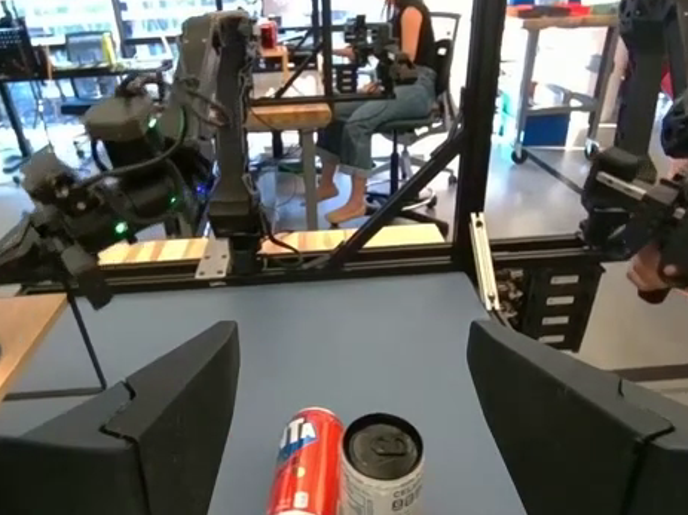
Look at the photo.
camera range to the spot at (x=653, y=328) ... 191 cm
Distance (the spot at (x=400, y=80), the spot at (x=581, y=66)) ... 221 cm
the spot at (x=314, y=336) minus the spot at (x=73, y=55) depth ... -233 cm
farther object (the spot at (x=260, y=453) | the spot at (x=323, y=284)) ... the spot at (x=323, y=284)
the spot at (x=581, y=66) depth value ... 351 cm
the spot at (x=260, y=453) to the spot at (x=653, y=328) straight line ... 190 cm
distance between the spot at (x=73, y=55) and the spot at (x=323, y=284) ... 312 cm
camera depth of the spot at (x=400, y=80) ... 196 cm
